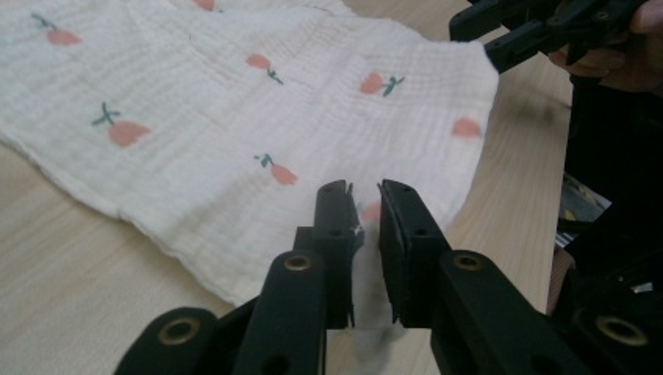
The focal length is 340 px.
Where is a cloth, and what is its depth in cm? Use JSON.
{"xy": [235, 117], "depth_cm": 20.1}
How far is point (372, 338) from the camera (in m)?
0.16
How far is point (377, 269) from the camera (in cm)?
12.1
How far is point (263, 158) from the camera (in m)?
0.19
